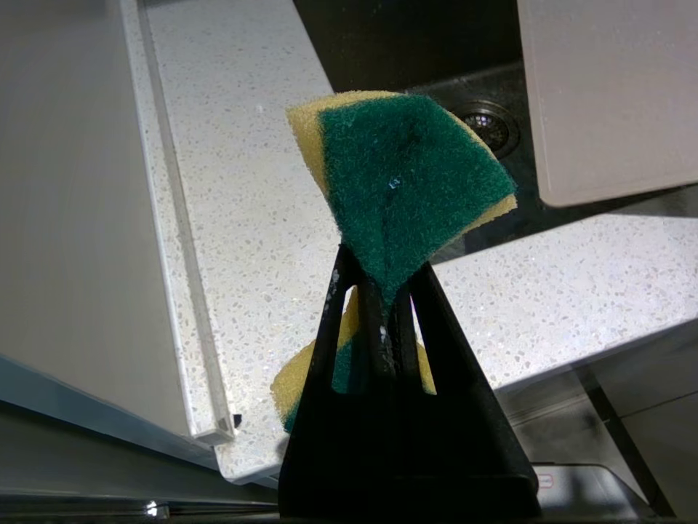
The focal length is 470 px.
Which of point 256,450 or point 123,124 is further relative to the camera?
point 123,124

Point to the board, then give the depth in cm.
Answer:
(656, 95), 32.7 cm

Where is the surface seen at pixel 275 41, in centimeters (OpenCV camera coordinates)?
(-7.6, -22.6, 48.6)

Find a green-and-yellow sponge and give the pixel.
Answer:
(402, 175)

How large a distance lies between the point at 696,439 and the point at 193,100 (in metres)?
0.907

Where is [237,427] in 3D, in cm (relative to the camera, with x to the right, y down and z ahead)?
(-7.2, 10.7, 30.1)

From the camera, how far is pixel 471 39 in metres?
0.712

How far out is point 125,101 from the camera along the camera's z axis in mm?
402

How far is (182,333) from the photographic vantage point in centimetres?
32.2

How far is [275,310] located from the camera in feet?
1.113

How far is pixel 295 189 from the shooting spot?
0.391 m

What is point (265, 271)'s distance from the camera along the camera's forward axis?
355 millimetres

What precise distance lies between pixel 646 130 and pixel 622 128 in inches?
0.58

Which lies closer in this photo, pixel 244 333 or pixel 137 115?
pixel 244 333

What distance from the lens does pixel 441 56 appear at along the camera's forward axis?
0.718m

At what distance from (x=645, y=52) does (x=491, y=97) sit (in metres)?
0.435

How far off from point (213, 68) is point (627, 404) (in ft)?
2.973

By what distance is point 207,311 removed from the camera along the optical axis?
340 mm
